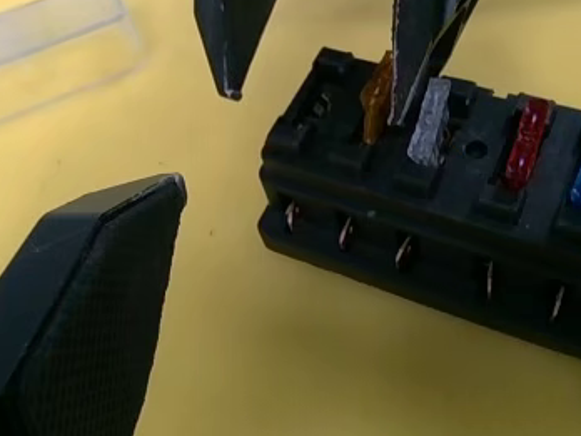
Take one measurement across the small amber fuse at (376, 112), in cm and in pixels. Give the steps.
Real size: about 1.9 cm
Edges: (376, 65), (376, 141)
Size in the image = 141 - 65 = 76 px
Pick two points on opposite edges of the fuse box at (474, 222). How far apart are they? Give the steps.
Real size: about 5.1 cm
Edges: (453, 313), (504, 97)
Size in the image = sqrt((504 - 453)^2 + (313 - 97)^2) = 222 px
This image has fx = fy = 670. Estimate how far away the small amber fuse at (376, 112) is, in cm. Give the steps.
Depth = focal length * real size / size in the image = 670 * 1.9 / 76 = 16.8 cm
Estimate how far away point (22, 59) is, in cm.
25.6
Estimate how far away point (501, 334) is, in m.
0.149
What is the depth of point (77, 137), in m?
0.221
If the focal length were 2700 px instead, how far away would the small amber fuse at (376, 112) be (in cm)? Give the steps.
Depth = focal length * real size / size in the image = 2700 * 1.9 / 76 = 67.5 cm
